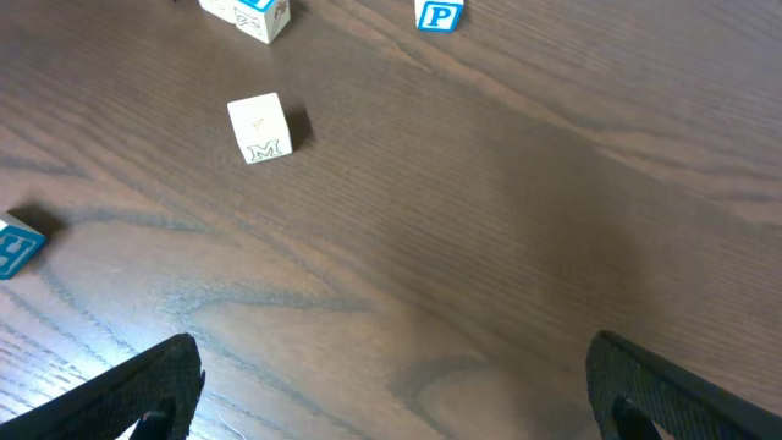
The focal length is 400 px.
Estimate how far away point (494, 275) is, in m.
0.261
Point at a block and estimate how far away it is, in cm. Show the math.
Position in the image: (257, 114)
Opposite edges: (252, 98), (268, 159)
Apparent span = √((268 − 252)² + (159 − 98)²) = 63 px
Actual span ≈ 3.8 cm
Distance from the camera = focal length × actual span / apparent span = 400 × 3.8 / 63 = 24.1 cm
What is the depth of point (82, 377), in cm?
21.2
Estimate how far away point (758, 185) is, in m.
0.316
